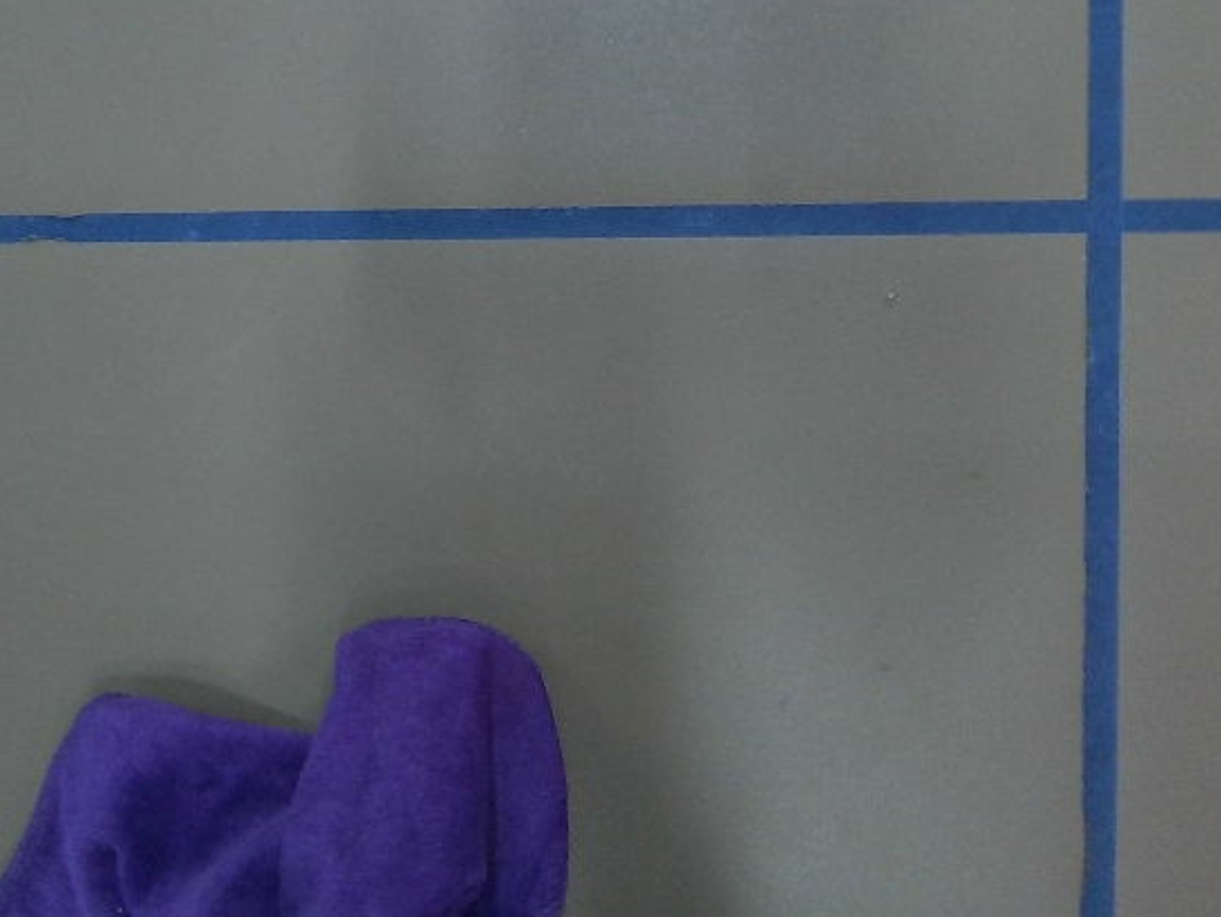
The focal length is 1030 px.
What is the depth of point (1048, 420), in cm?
30.7
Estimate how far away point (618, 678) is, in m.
0.324
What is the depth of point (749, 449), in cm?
31.9
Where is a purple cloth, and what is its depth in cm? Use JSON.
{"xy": [420, 807], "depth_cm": 27.6}
